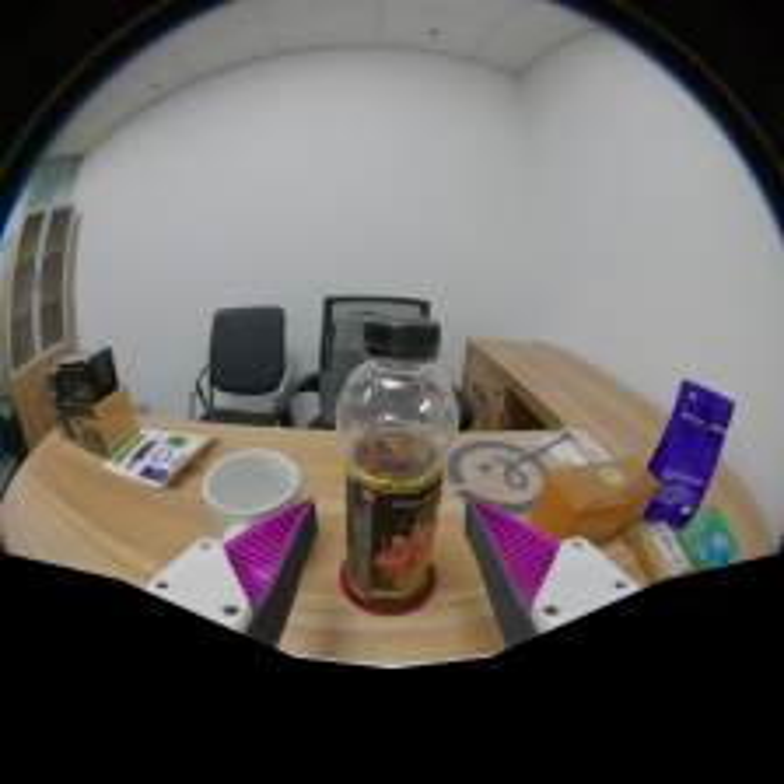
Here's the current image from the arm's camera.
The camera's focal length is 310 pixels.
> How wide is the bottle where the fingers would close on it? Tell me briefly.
From the image, the width of the bottle is estimated at 5.1cm.
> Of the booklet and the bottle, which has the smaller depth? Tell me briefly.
Of the booklet and the bottle, the shallower in depth is the bottle.
